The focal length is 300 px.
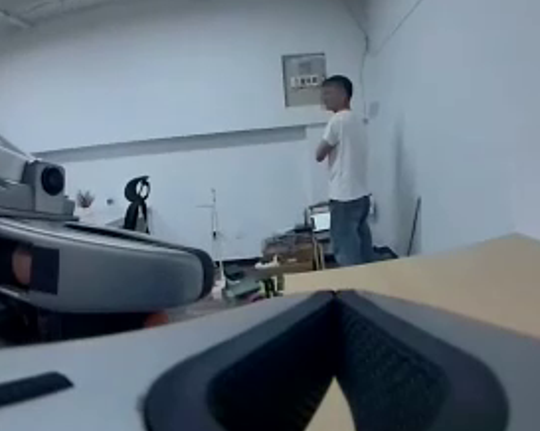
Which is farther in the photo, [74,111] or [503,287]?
[74,111]

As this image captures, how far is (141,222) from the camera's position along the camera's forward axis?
2045 millimetres

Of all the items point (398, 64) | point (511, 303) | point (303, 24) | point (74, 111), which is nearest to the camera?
point (511, 303)

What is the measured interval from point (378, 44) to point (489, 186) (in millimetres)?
1832

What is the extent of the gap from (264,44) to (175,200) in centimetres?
191.2

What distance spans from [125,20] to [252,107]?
1781 mm

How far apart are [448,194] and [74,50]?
4007 millimetres

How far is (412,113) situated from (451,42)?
722 mm

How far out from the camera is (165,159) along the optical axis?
10.452 ft

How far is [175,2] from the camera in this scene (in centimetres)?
273.2

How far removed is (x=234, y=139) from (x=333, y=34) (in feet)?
5.06

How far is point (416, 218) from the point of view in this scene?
84.78 inches

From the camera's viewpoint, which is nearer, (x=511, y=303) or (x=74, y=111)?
(x=511, y=303)

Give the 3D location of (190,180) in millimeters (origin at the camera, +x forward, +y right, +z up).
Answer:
(3220, -850, 352)

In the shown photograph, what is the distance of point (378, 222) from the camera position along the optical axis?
3.27 meters

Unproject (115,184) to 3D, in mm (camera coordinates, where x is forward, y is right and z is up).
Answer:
(3280, -1729, 289)

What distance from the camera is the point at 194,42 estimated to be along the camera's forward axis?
281.8cm

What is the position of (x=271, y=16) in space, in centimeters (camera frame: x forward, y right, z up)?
(270.4, -5.2, 205.6)

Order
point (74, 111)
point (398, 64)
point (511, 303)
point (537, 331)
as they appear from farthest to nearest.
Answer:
point (74, 111)
point (398, 64)
point (511, 303)
point (537, 331)

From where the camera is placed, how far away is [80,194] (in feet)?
10.27

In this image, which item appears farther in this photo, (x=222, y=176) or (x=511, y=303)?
(x=222, y=176)

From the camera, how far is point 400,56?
1892 millimetres

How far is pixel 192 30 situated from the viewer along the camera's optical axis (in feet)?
9.16
